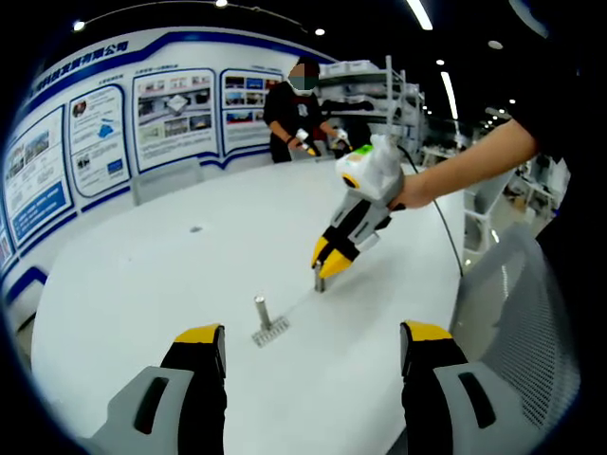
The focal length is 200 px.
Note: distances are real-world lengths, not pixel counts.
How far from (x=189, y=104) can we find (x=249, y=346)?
2.294 meters

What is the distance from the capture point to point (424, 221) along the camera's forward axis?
526 mm

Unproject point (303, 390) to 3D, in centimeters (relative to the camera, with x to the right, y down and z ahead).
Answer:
(-0.6, 17.3, 17.1)

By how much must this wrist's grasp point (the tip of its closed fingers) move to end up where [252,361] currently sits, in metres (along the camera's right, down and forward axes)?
(-0.072, 0.099, 0.085)

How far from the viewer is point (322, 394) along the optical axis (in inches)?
6.50

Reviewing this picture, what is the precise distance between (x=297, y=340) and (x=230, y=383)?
0.337 feet

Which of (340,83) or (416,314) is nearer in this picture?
(416,314)

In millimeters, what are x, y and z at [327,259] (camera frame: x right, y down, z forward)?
(26, 37, 275)

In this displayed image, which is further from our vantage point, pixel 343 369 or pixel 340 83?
pixel 340 83

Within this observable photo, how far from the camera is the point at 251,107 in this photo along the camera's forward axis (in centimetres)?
208.4

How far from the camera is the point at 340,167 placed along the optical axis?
9.46 inches

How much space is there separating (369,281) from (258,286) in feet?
0.614

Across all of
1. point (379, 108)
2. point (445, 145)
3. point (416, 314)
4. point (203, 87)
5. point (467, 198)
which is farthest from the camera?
point (445, 145)

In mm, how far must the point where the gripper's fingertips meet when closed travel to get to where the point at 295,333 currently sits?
148

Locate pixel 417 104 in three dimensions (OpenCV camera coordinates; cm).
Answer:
(178.9, -209.6, 246.1)

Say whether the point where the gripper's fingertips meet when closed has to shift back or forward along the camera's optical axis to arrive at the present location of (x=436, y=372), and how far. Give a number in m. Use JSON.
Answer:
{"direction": "back", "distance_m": 0.063}

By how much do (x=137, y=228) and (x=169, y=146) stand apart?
62.38 inches

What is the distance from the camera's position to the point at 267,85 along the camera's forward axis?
6.857 feet

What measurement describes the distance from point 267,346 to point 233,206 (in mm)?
523

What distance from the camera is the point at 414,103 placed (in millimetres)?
2537

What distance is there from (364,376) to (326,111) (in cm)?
279.3

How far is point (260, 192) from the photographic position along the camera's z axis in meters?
0.758

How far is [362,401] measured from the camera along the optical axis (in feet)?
0.504

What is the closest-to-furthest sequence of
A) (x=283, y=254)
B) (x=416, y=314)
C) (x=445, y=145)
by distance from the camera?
(x=416, y=314), (x=283, y=254), (x=445, y=145)

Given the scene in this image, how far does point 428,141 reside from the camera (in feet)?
12.529

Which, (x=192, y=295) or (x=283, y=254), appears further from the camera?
(x=283, y=254)

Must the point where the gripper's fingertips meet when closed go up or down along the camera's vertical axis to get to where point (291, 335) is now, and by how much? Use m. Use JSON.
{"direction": "down", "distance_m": 0.076}
